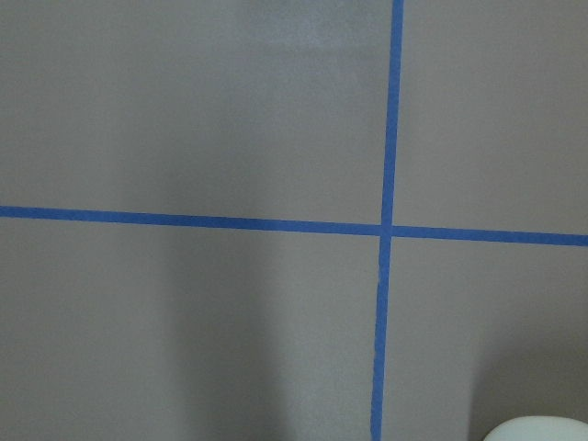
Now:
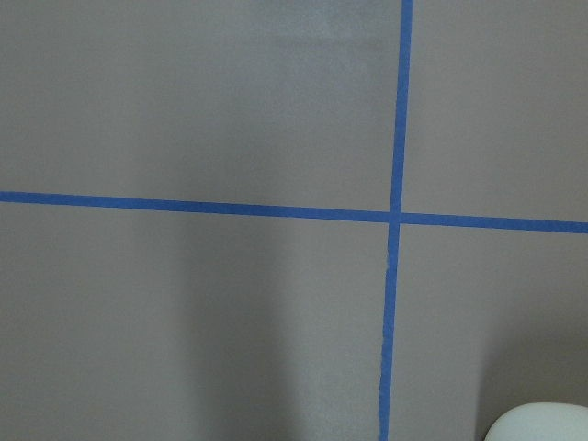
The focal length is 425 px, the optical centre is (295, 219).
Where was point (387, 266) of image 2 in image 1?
[378, 280]
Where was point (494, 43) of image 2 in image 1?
[487, 52]
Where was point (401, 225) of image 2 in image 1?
[393, 238]
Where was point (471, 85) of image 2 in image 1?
[463, 96]
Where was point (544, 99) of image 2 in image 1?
[537, 110]
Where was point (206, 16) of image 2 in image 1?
[192, 24]
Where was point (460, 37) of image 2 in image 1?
[452, 46]
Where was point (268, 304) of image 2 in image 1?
[258, 319]
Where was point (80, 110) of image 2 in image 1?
[63, 121]
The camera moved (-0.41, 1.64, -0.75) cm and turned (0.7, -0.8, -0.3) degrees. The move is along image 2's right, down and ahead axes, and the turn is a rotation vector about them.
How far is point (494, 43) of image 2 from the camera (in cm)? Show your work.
Same point in image 1: (487, 52)
Lens distortion: small
With the camera's turn undone = (487, 52) rotated by (-0.7, 0.8, 0.3) degrees = (494, 58)
Shift in y = 58 - 43 = 15 px
Pixels from centre = 58 - 219 = -161 px
Depth = (focal length · move down - pixels from centre · move ahead) / shift = (425 · 1.64 - (-161) · (-0.75)) / 15 = (697 - 120.75) / 15 = 576.25 / 15 = 38.4 cm
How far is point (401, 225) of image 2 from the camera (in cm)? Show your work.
Same point in image 1: (393, 238)
Lens distortion: small
With the camera's turn undone = (393, 238) rotated by (-0.7, 0.8, 0.3) degrees = (399, 244)
Shift in y = 244 - 225 = 19 px
Pixels from centre = 244 - 219 = 25 px
Depth = (focal length · move down - pixels from centre · move ahead) / shift = (425 · 1.64 - 25 · (-0.75)) / 19 = (697 - (-18.75)) / 19 = 715.75 / 19 = 37.7 cm
